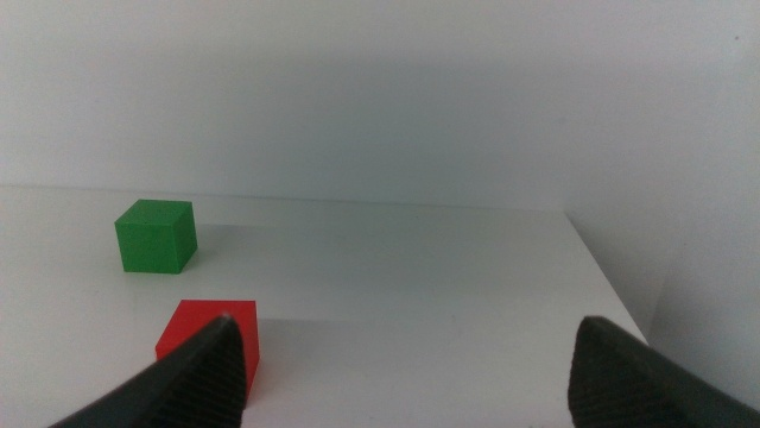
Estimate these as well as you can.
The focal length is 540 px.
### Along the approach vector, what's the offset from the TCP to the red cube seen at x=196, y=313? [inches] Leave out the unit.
8.0

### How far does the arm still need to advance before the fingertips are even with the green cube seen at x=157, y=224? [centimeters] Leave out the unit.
33.4

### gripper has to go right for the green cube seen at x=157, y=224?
No.

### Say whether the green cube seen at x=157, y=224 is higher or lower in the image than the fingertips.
Higher.

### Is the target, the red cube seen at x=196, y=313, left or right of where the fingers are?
left

